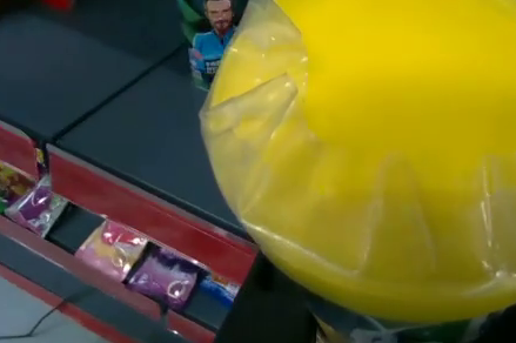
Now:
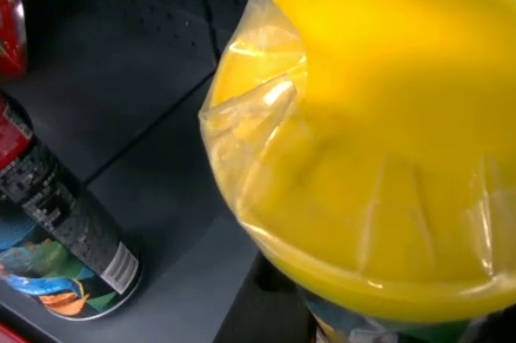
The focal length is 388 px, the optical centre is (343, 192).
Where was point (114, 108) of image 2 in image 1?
[152, 32]
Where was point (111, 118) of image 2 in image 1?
[151, 38]
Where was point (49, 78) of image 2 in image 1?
[95, 11]
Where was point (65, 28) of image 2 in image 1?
out of view
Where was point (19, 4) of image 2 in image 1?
out of view
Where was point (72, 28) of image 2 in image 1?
out of view
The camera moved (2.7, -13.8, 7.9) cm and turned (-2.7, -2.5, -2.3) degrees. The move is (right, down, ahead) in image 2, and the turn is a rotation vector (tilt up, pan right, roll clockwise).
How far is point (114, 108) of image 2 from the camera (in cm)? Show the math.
In image 1: (152, 32)
Lens distortion: small
With the camera's turn undone = (152, 32) rotated by (2.7, 2.5, 2.3) degrees = (176, 6)
Shift in y = 6 - 108 = -102 px
Pixels from centre = 6 - 192 = -186 px
Depth = (focal length · move down - pixels from centre · move ahead) / shift = (388 · (-13.8) - (-186) · 7.9) / (-102) = (-5354.4 - (-1469.4)) / (-102) = -3885 / (-102) = 38.1 cm
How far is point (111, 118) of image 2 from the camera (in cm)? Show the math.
In image 1: (151, 38)
Lens distortion: small
With the camera's turn undone = (151, 38) rotated by (2.7, 2.5, 2.3) degrees = (175, 12)
Shift in y = 12 - 118 = -106 px
Pixels from centre = 12 - 192 = -180 px
Depth = (focal length · move down - pixels from centre · move ahead) / shift = (388 · (-13.8) - (-180) · 7.9) / (-106) = (-5354.4 - (-1422)) / (-106) = -3932.4 / (-106) = 37.1 cm
